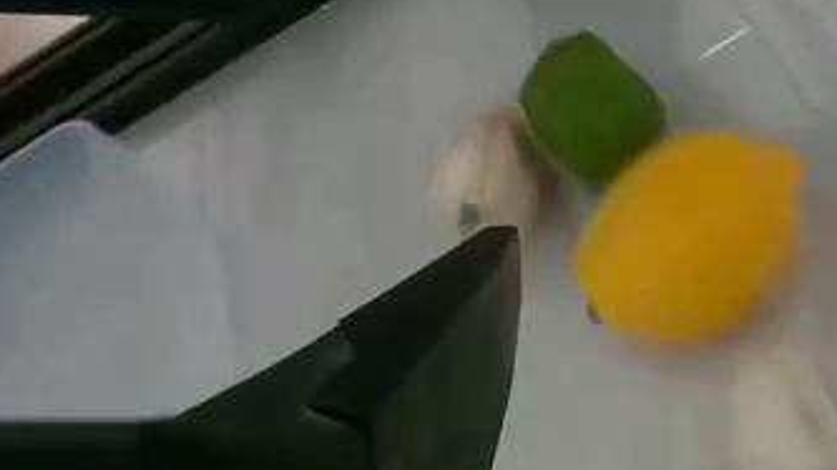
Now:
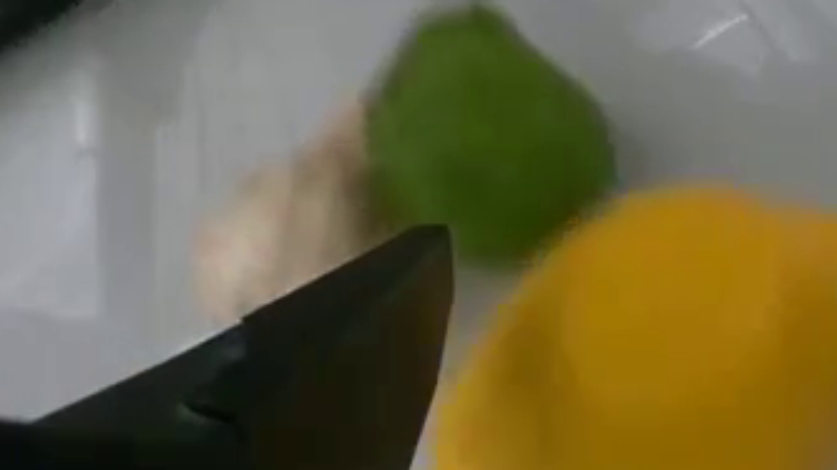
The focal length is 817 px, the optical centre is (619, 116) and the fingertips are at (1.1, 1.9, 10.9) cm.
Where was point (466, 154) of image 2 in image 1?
[584, 118]
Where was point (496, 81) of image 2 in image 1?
[597, 77]
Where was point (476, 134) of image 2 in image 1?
[588, 108]
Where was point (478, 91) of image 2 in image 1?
[588, 83]
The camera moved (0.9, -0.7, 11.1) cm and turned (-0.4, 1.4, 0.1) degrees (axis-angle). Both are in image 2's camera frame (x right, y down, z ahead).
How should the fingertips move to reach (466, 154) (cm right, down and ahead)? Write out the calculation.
Same point in image 1: (584, 118)
Lens distortion: small
With the camera's turn undone = (584, 118) rotated by (0.4, -1.4, -0.1) degrees = (564, 112)
Parallax in x = 564 - 466 = 98 px
Pixels from centre = 564 - 619 = -55 px
Depth = (focal length * move right - pixels from centre * move ahead) / parallax = (817 * 0.9 - (-55) * 11.1) / 98 = (735.3 - (-610.5)) / 98 = 1345.8 / 98 = 13.7 cm
Right of the camera = (x - centre x) * depth / focal length = (466 - 619) * 13.7 / 817 = -2.6 cm
Down from the camera = (y - centre y) * depth / focal length = (154 - 116) * 13.7 / 817 = 0.6 cm
Offset = (right, down, depth) - fingertips = (-2.6, 0.6, 13.7) - (1.1, 1.9, 10.9) = (-3.7, -1.3, 2.8) cm
Is that point where the fingertips would close? no
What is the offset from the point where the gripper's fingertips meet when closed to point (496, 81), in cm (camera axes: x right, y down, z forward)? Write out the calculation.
Same point in image 1: (597, 77)
Lens distortion: small
With the camera's turn undone = (597, 77) rotated by (0.4, -1.4, -0.1) degrees = (577, 71)
Parallax in x = 577 - 496 = 81 px
Pixels from centre = 577 - 619 = -42 px
Depth = (focal length * move right - pixels from centre * move ahead) / parallax = (817 * 0.9 - (-42) * 11.1) / 81 = (735.3 - (-466.2)) / 81 = 1201.5 / 81 = 14.8 cm
Right of the camera = (x - centre x) * depth / focal length = (496 - 619) * 14.8 / 817 = -2.2 cm
Down from the camera = (y - centre y) * depth / focal length = (81 - 116) * 14.8 / 817 = -0.6 cm
Offset = (right, down, depth) - fingertips = (-2.2, -0.6, 14.8) - (1.1, 1.9, 10.9) = (-3.3, -2.5, 3.9) cm
Is that point where the fingertips would close? no
